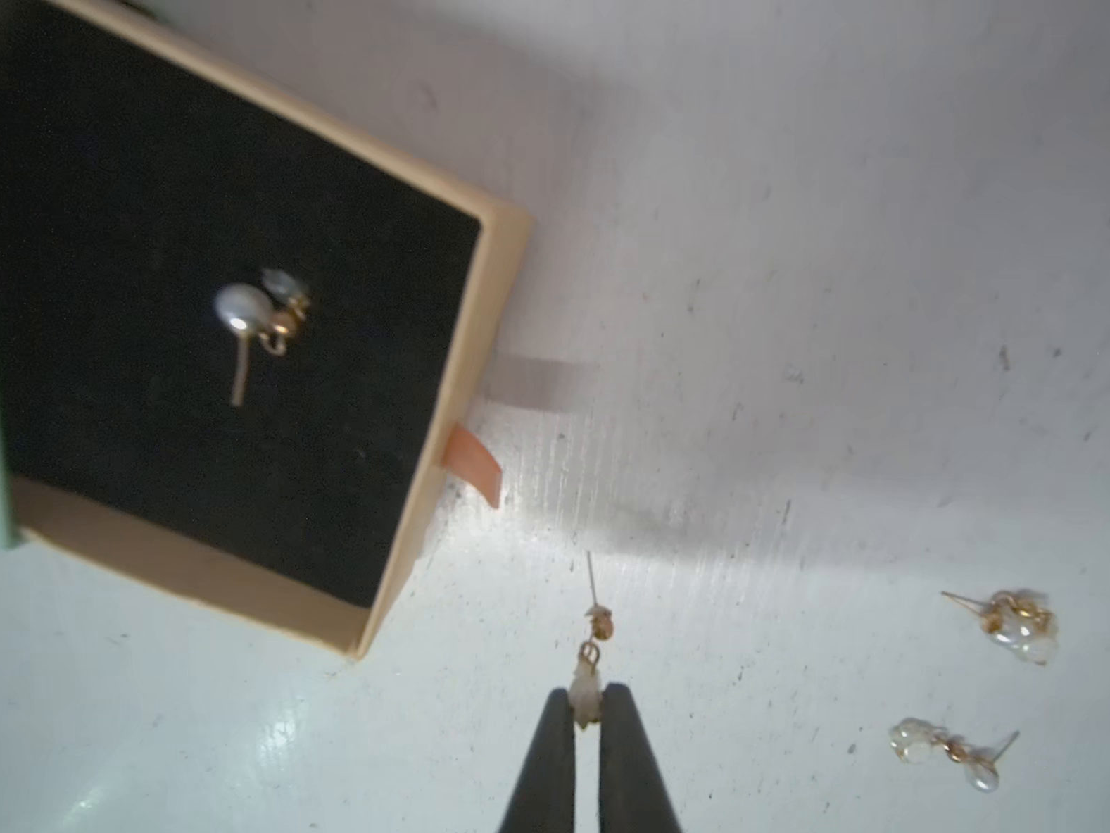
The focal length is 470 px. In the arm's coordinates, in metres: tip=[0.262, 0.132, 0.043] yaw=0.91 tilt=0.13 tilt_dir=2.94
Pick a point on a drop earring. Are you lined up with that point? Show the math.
Drop earring: at (589, 643)
Where the gripper would land: (566, 598)
Error right in the image ~ 0.006 m
Error up in the image ~ -0.011 m
Image right, in the arm's axes = (cos(yaw), sin(yaw)) = (cos(0.91), sin(0.91)) = (0.614, 0.790)
Image up, in the arm's axes = (-sin(yaw), cos(yaw)) = (-0.790, 0.614)
Move = error right * image right + error up * image up = 0.006 * (0.614, 0.790) + (-0.011) * (-0.790, 0.614) = (0.012, -0.002) m
Goal = tip + move = (0.262, 0.132) + (0.012, -0.002) = (0.274, 0.130) m
Distance to move = sqrt(0.012**2 + (-0.002)**2) = 0.012 m
Lined up (within 0.02 m)? 0.012 < 0.02, so yes
